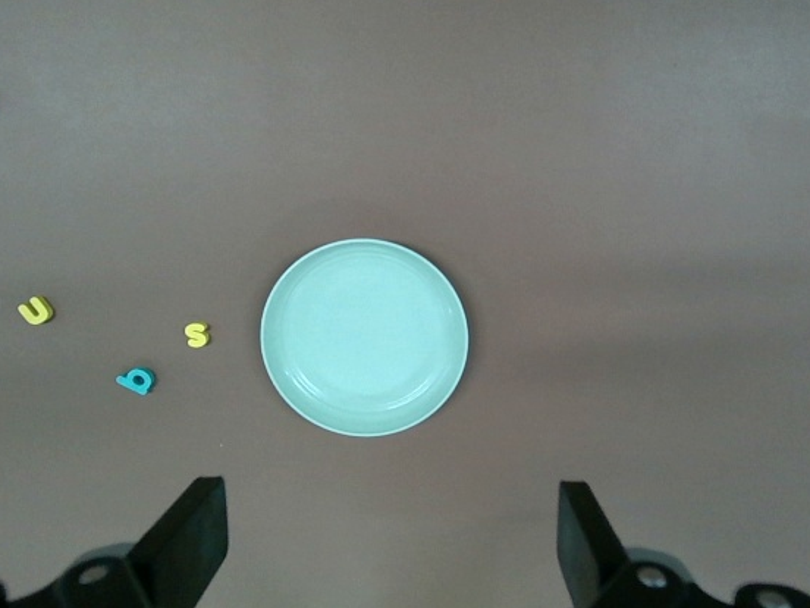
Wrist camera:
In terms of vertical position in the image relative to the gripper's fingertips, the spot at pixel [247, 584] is further down.
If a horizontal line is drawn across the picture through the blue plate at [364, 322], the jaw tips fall below it.
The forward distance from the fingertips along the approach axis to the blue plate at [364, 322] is 39.6 centimeters.
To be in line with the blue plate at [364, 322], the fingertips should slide 5.5 centimeters to the left.
